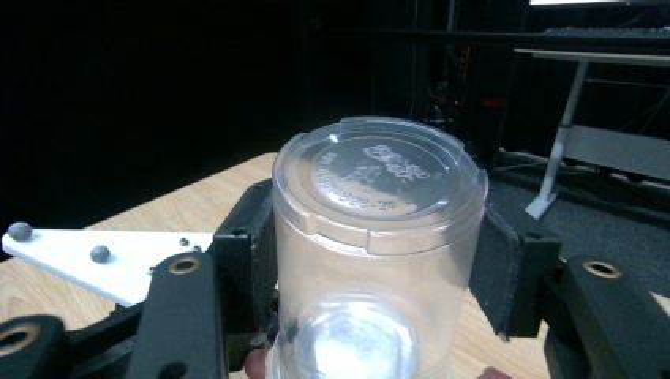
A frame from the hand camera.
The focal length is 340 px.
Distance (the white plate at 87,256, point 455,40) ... 116.2 centimetres
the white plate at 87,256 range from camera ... 13.5 centimetres
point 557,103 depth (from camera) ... 176.4 centimetres
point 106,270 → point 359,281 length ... 11.2 centimetres
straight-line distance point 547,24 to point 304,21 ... 95.4 centimetres
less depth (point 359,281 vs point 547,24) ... Point 359,281
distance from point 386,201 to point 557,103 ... 208.8 centimetres
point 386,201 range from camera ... 7.2 centimetres
